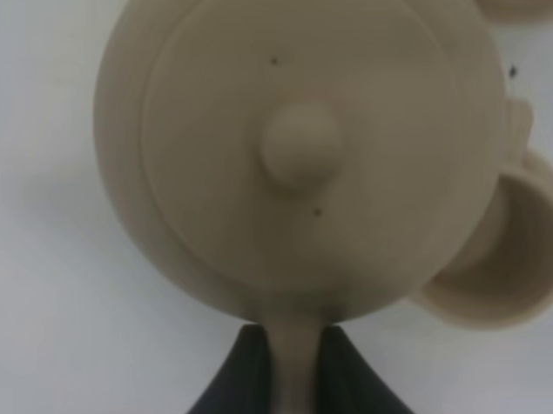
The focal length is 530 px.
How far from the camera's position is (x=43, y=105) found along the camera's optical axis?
8.32 inches

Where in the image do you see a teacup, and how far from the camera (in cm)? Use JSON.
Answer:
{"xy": [507, 260], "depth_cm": 19.3}

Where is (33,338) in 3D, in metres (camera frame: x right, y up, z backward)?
(-0.114, -0.062, -0.250)

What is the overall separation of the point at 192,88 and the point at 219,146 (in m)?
0.013

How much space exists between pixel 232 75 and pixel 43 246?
15.9 centimetres

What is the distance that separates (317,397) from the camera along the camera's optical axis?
0.107 metres

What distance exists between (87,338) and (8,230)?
0.199ft

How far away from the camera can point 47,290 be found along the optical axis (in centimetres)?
23.8

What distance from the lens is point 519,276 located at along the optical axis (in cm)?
18.7

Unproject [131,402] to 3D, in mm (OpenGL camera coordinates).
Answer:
(-69, -93, -254)

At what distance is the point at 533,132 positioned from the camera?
18.8 centimetres

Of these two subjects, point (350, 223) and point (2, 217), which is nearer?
point (350, 223)

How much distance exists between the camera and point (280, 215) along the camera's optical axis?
112 mm

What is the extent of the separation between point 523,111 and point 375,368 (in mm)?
120

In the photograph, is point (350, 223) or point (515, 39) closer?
point (350, 223)

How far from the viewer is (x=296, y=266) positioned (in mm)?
114

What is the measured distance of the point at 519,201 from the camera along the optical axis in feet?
0.617

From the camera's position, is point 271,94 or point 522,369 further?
point 522,369
